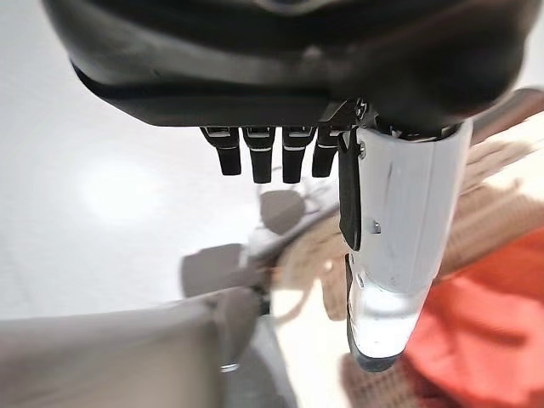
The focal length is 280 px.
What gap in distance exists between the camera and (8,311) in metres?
0.48

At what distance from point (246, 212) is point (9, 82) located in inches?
20.34

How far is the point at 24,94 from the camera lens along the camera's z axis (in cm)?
52.1

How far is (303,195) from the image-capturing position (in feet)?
1.76

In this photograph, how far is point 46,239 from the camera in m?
0.50

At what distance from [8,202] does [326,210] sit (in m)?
0.59

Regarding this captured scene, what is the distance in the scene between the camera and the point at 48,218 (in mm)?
500

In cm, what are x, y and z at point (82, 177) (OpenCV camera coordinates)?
(-36.8, -4.2, 51.2)

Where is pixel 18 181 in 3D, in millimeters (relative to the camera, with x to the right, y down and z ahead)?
(-483, -34, 506)

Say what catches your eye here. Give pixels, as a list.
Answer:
- red cloth [485,331]

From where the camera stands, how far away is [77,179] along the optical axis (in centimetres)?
51.1

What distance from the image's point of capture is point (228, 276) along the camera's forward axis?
50.8 centimetres

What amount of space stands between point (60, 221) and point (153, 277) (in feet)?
0.65

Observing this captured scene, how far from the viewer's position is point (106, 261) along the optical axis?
1.626 ft

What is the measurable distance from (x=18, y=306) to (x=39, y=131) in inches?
12.54
